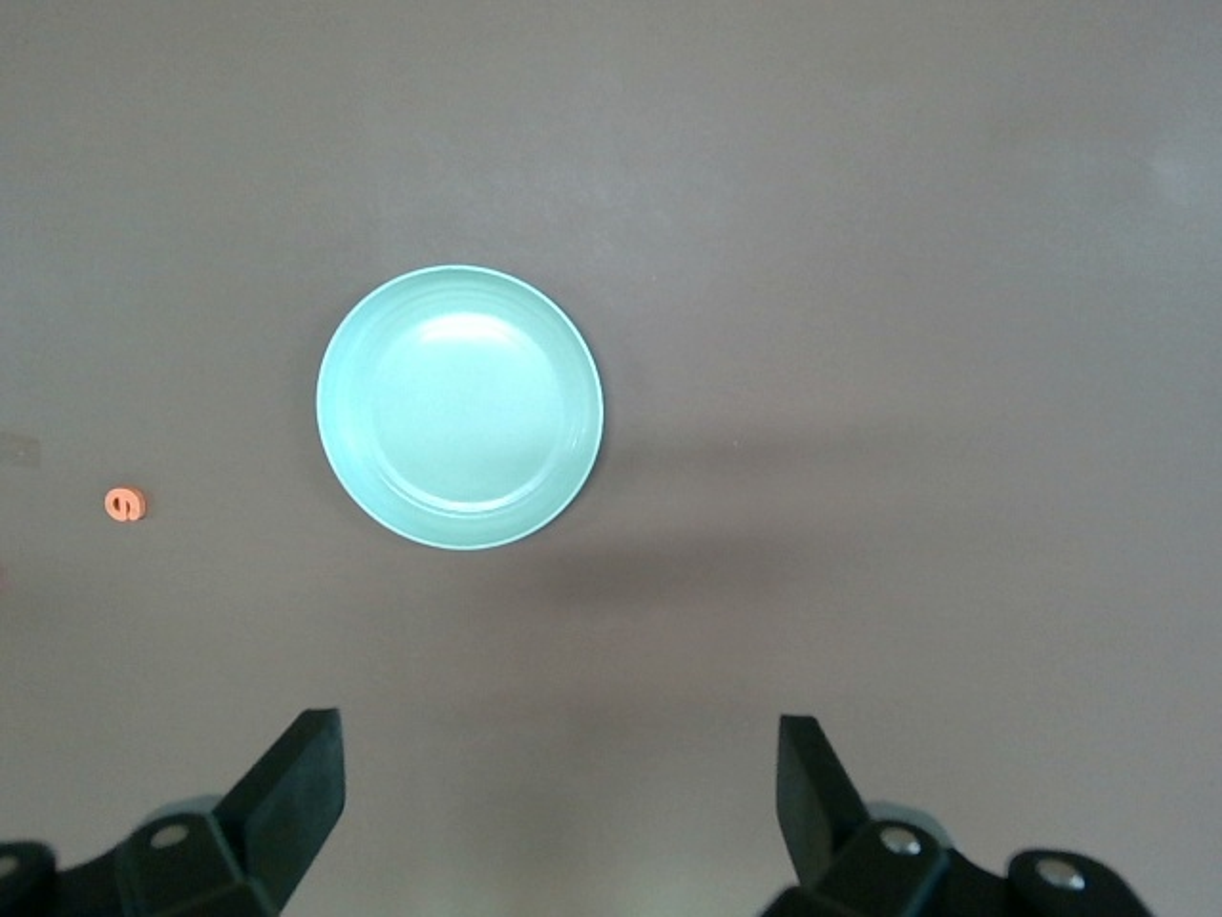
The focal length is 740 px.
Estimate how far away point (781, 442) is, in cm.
53.9
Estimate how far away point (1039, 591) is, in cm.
56.0
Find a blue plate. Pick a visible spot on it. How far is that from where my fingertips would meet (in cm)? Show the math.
Where the fingertips would meet: pixel (567, 730), depth ~ 16.4 cm
Blue plate: pixel (461, 392), depth ~ 52.9 cm
Forward = object depth - fingertip depth = 52.9 - 16.4 = 36.5 cm
Right of the fingertips ~ -10.0 cm
Down from the fingertips ~ -10.9 cm
Straight-line distance = sqrt(forward**2 + right**2 + down**2) = sqrt(36.5**2 + (-10.0)**2 + (-10.9)**2) = 39.4 cm
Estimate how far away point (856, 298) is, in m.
0.520
